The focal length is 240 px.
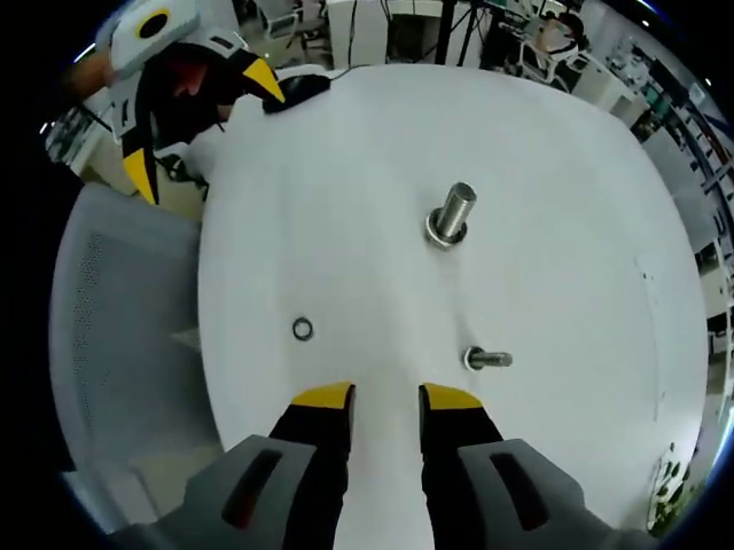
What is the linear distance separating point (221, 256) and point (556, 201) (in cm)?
38.0

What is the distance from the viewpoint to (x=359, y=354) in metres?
0.182

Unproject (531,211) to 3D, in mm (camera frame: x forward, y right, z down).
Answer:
(218, 171, -74)

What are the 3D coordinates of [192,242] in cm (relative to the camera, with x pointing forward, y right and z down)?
(21.5, -20.5, -4.2)

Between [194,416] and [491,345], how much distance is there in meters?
0.284

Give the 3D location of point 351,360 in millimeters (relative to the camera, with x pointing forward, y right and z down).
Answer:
(181, -18, 63)

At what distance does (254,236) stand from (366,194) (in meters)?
0.116

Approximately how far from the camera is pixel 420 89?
0.928ft

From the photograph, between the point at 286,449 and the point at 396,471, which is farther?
the point at 396,471

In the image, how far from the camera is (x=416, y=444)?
0.524ft

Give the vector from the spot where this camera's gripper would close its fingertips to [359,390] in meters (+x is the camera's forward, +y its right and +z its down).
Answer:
(0.049, -0.016, 0.024)

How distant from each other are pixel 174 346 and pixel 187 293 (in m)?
0.057

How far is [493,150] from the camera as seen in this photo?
24.4 centimetres

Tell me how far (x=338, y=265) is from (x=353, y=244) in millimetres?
22

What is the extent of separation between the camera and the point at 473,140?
24.8 cm

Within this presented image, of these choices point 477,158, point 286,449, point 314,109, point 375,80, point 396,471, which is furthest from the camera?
point 375,80

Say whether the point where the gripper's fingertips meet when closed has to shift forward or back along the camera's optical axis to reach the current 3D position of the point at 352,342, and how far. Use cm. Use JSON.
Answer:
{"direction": "forward", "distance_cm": 6.0}

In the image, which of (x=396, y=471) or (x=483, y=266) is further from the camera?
(x=483, y=266)

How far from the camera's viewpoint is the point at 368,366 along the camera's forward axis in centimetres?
17.9

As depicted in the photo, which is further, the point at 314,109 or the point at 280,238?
the point at 314,109

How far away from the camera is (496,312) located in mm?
189

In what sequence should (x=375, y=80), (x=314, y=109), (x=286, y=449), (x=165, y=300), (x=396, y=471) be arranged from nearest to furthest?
(x=286, y=449), (x=396, y=471), (x=165, y=300), (x=314, y=109), (x=375, y=80)

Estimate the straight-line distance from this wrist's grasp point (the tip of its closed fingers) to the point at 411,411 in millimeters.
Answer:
64

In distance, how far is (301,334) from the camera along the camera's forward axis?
0.614 ft

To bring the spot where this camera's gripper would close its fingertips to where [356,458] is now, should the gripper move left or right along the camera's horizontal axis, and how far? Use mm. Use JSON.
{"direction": "left", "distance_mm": 19}

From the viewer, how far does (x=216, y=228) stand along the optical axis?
21.8 centimetres

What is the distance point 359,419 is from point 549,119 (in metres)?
0.525
